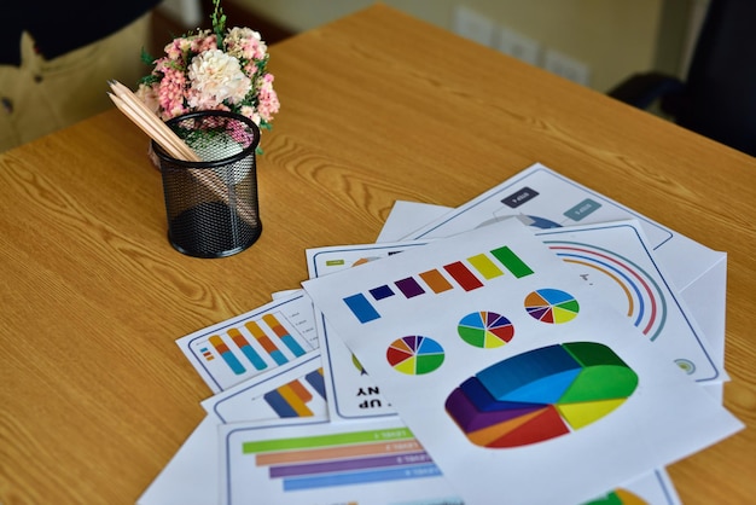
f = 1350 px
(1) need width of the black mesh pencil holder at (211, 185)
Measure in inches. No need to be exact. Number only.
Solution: 3
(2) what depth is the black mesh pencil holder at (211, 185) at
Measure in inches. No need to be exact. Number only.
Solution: 40
